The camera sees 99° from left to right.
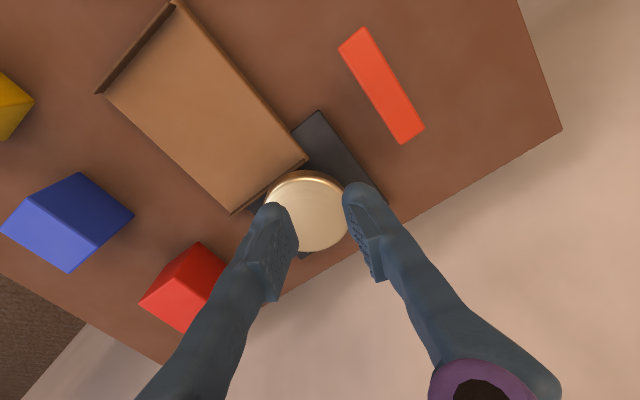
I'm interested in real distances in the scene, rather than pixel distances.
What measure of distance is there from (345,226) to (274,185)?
60mm

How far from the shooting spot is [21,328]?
1532 millimetres

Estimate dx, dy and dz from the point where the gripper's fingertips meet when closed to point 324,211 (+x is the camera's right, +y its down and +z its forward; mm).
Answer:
(4, -1, 61)

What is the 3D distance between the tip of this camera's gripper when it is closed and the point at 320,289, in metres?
0.235

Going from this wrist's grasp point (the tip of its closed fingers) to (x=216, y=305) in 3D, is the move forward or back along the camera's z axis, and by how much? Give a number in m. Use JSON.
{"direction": "back", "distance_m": 0.047}

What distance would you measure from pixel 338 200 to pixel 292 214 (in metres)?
0.035

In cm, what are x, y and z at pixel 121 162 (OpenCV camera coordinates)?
(-16.3, -3.1, 22.5)

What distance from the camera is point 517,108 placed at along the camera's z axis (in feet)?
0.671

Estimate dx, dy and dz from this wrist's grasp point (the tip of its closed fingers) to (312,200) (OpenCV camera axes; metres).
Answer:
(-0.005, -0.009, 0.057)

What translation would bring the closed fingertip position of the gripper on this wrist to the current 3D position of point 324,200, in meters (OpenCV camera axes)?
(0.003, -0.009, 0.057)

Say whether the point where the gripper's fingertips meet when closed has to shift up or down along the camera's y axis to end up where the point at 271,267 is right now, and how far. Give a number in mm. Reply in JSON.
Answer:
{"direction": "down", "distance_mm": 17}

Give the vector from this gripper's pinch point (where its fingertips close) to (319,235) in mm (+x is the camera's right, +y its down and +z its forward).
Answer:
(0, 17, 71)

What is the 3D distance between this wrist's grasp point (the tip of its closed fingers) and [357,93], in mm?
112

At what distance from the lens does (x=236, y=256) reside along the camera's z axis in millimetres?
110

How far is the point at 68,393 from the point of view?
2.265 ft

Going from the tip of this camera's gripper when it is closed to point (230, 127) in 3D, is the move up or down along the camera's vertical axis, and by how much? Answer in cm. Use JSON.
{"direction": "up", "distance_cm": 6.2}

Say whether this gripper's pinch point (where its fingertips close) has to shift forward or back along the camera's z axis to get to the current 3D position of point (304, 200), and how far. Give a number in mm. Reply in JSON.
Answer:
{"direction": "forward", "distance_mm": 57}

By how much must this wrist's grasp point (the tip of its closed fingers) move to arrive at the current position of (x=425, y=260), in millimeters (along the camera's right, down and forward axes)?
(32, 9, -53)

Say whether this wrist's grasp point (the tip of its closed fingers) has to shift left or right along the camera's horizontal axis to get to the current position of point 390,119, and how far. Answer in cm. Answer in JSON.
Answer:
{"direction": "right", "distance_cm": 4.2}

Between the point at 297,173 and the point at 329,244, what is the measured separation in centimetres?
6.1
